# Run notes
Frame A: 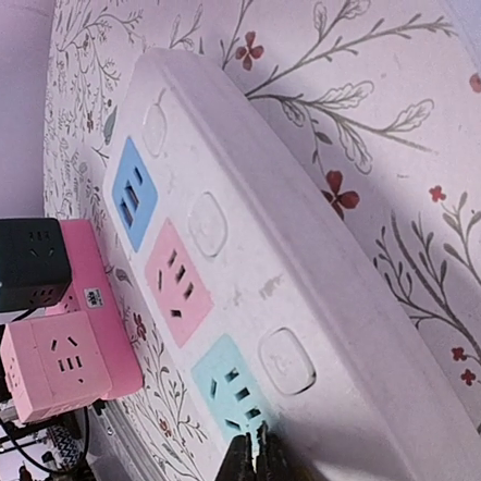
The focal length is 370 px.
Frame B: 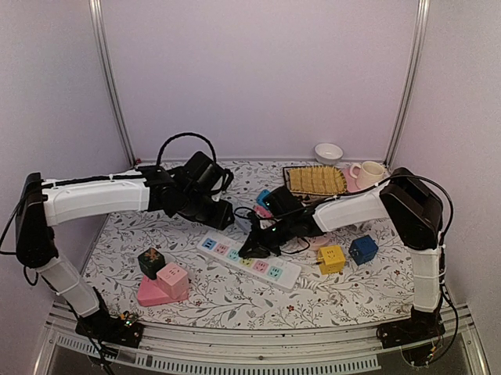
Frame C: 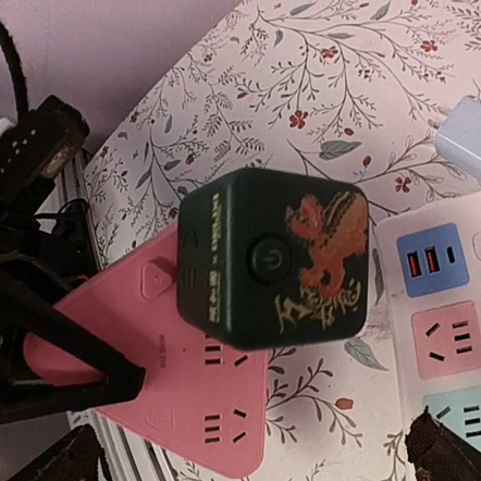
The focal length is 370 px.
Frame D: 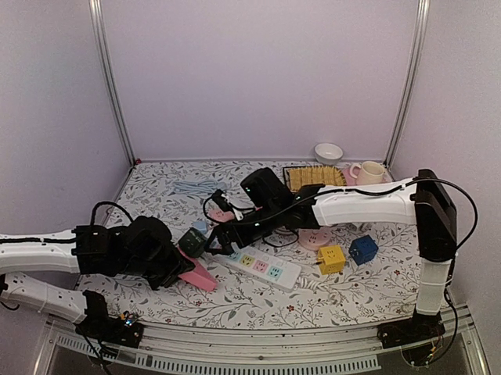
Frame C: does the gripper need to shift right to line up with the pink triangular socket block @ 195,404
no

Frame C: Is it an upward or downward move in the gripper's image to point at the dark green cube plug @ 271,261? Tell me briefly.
Up in the wrist-cam view.

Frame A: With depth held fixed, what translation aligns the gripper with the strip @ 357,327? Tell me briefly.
2.1 cm to the right and 4.1 cm up to line up with the strip @ 357,327.

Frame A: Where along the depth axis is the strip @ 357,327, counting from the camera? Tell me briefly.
Looks like 7.6 cm.

